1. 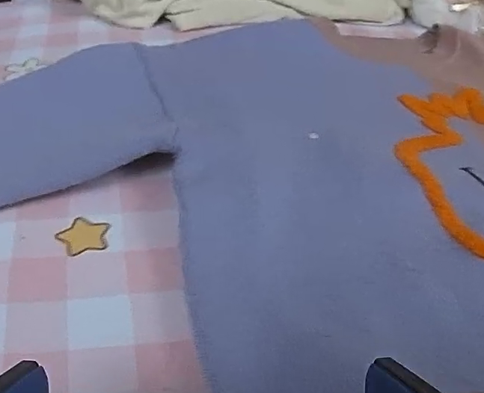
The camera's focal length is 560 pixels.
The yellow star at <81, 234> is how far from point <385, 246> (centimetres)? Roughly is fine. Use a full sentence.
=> As the crow flies, point <385, 246> to the yellow star at <81, 234> is 14 centimeters.
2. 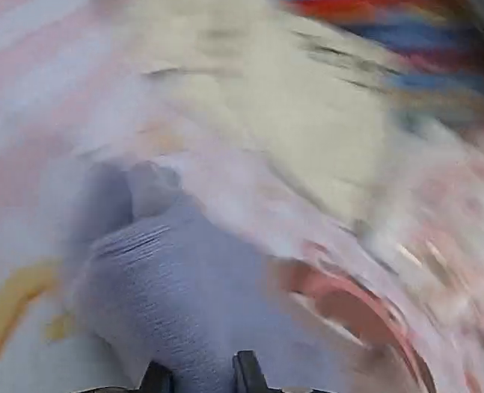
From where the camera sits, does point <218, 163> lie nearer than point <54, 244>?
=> no
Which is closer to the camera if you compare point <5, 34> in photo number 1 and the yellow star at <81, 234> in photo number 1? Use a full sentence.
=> Point <5, 34> in photo number 1 and the yellow star at <81, 234> in photo number 1 differ in depth, and the closer of them is the yellow star at <81, 234> in photo number 1.
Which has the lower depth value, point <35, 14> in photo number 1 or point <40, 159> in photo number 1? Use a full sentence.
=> Of point <35, 14> in photo number 1 and point <40, 159> in photo number 1, the camera is closer to point <40, 159> in photo number 1.
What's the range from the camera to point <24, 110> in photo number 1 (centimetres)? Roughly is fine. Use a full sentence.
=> Point <24, 110> in photo number 1 is at a depth of 33 centimeters.
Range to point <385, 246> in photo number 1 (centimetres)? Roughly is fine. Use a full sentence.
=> From where the picture was taken, point <385, 246> in photo number 1 is about 26 centimeters away.
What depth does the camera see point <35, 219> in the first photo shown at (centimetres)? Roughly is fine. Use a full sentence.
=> The camera sees point <35, 219> in the first photo shown at a depth of 26 centimeters.
